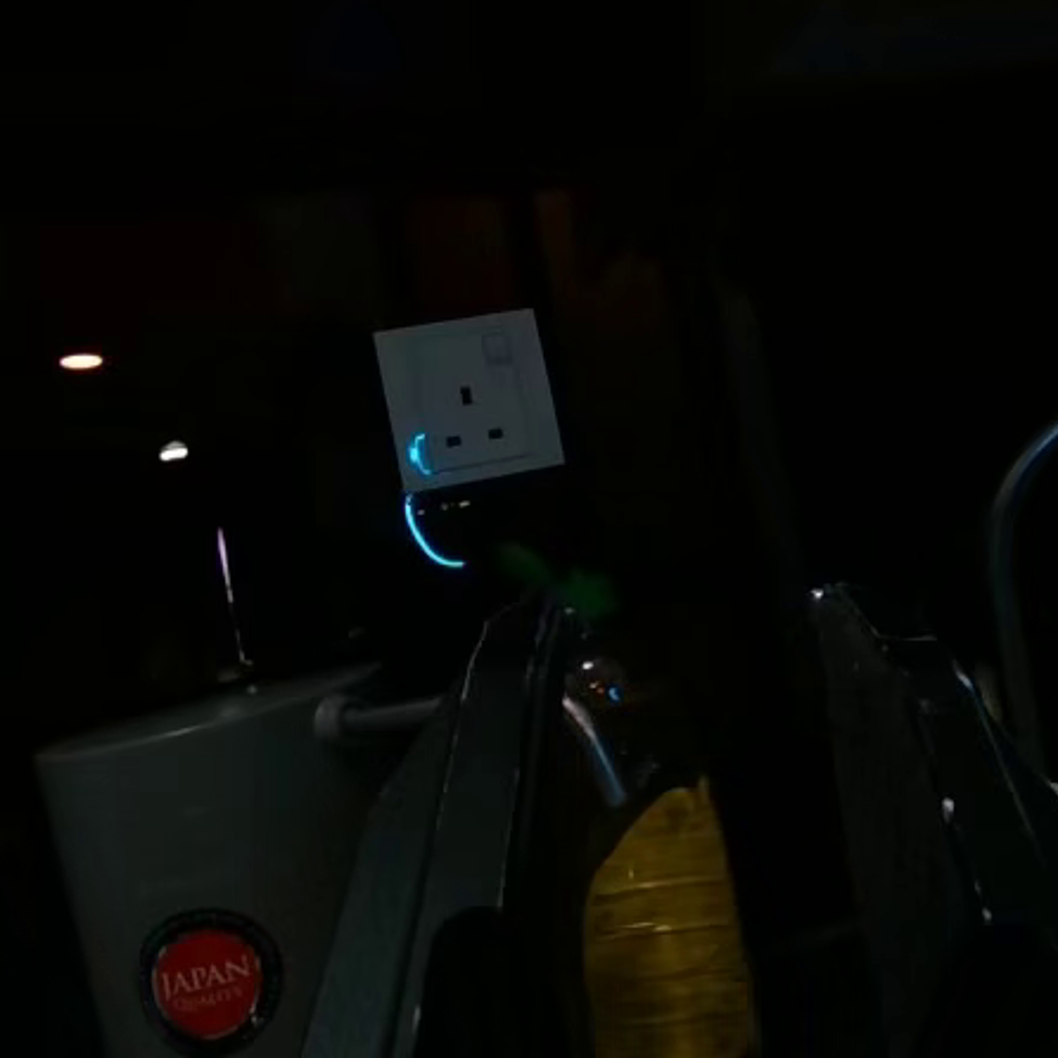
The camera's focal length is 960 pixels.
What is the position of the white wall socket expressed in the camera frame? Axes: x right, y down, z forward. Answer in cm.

(-7.5, -5.5, 49.8)

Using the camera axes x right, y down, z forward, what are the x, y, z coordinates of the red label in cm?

(-13.7, 16.6, 32.1)

